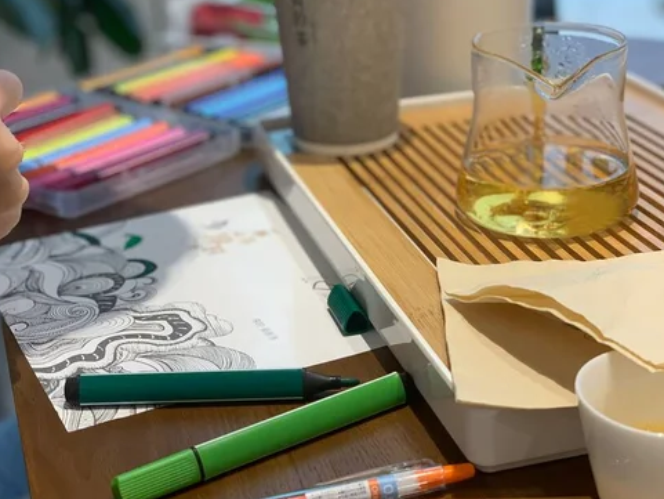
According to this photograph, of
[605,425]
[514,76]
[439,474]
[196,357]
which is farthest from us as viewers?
[514,76]

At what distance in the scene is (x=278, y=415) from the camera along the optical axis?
46cm

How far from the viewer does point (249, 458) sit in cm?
44

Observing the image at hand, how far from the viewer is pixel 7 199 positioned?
478 millimetres

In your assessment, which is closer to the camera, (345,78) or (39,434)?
(39,434)

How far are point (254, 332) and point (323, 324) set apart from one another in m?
0.04

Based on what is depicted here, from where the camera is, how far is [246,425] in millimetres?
463

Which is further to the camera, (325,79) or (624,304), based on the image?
(325,79)

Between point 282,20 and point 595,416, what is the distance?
16.5 inches

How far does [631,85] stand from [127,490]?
1.76ft

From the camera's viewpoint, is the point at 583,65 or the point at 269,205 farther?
the point at 269,205

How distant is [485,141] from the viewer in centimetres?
64

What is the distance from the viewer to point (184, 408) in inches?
18.9

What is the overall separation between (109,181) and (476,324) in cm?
36

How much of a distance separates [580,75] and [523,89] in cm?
8

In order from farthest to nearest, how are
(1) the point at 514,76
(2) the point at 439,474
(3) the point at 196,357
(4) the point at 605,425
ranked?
(1) the point at 514,76
(3) the point at 196,357
(2) the point at 439,474
(4) the point at 605,425

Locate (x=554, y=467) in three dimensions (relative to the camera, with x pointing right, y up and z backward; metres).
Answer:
(0.10, -0.10, -0.43)

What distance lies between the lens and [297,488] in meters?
0.42

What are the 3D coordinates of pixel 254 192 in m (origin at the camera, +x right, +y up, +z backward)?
(-0.06, 0.04, -0.73)

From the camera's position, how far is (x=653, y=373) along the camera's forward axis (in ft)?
1.28

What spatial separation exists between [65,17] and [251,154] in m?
0.65

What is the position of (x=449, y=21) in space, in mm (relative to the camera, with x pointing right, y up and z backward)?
(95, 184, -787)

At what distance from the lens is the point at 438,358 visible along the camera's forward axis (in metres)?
0.45
